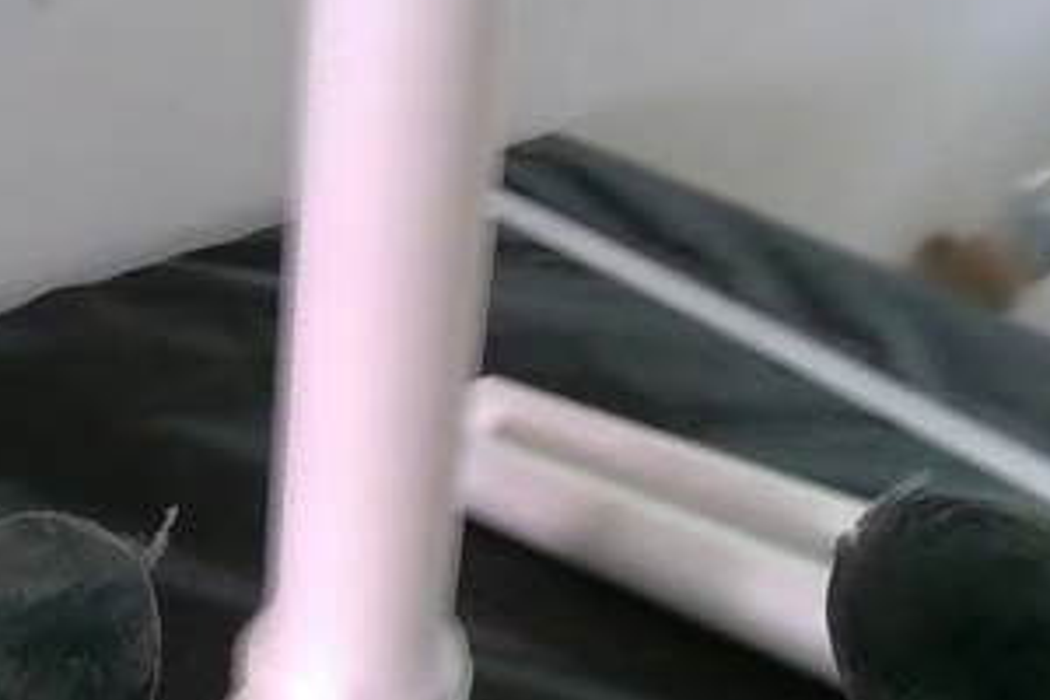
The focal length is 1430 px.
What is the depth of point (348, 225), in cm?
24.7
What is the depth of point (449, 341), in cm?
25.7
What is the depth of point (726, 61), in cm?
82.2
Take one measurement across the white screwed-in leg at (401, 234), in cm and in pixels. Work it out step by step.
Physical size ≈ 3.4 cm
Endpoints: (295, 229), (487, 239)
Size in pixels = √((487 − 295)² + (239 − 229)²) = 192 px
